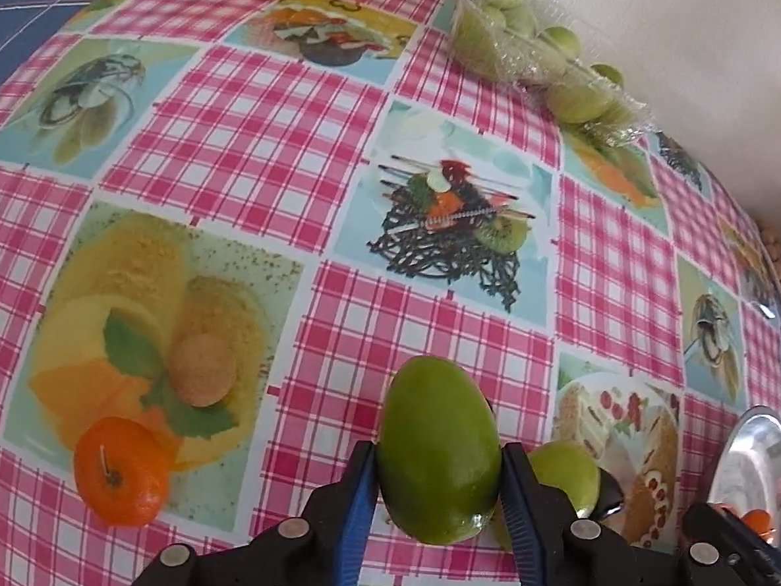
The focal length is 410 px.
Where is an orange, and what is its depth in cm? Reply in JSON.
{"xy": [121, 465], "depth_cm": 9.2}
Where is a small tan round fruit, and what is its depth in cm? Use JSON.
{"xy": [202, 364], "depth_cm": 11.8}
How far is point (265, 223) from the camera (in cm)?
16.0
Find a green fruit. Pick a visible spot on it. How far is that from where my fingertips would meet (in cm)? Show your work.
Where the fingertips would meet: at (433, 451), depth ≈ 13.1 cm
Green fruit: at (439, 445), depth ≈ 10.4 cm
Ahead = object depth - fingertip depth = 10.4 - 13.1 = -2.7 cm
Right of the fingertips ≈ 0.2 cm
Down from the fingertips ≈ -0.9 cm
Straight-line distance = √(ahead² + right² + down²) = √((-2.7)² + 0.2² + (-0.9)²) = 2.9 cm
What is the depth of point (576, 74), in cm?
21.3
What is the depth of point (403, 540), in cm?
14.7
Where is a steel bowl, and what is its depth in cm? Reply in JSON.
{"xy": [758, 468], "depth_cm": 26.4}
